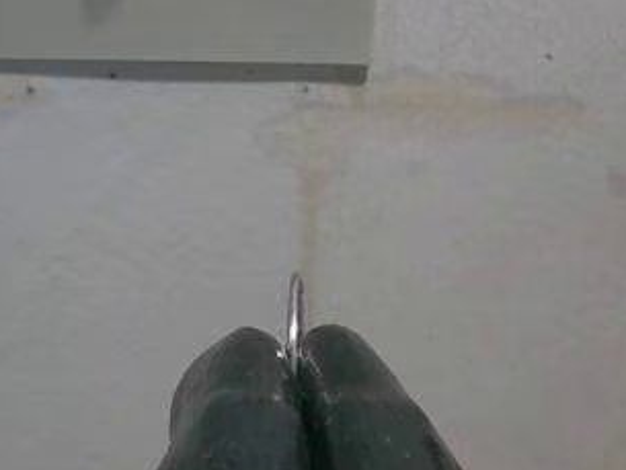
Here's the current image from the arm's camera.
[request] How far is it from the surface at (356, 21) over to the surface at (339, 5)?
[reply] Around 13 mm, point to point.
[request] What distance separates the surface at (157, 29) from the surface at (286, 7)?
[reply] They're about 75 mm apart.
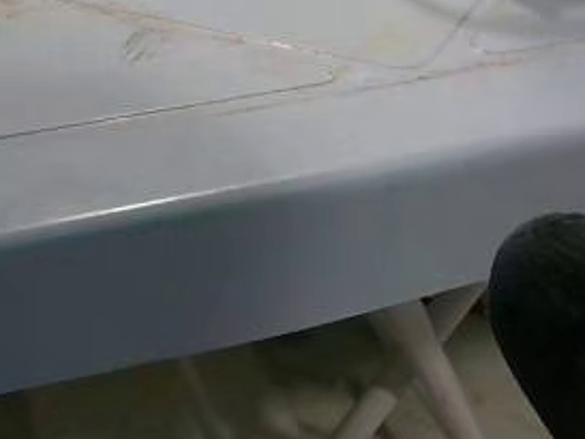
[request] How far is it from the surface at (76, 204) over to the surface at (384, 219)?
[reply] Around 67 mm, point to point.
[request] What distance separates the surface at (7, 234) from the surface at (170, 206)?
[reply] They're about 32 mm apart.
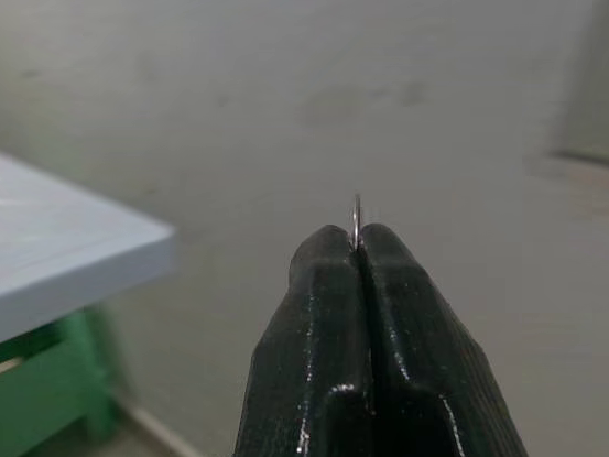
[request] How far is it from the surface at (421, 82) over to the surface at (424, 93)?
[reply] Around 11 mm, point to point.
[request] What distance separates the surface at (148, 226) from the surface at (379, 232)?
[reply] They're about 423 mm apart.
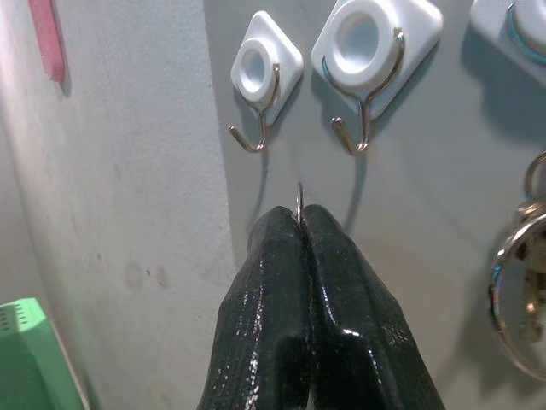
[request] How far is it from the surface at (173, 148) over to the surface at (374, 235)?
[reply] Around 197 mm, point to point.
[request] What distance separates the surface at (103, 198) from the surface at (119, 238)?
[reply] They're about 74 mm apart.
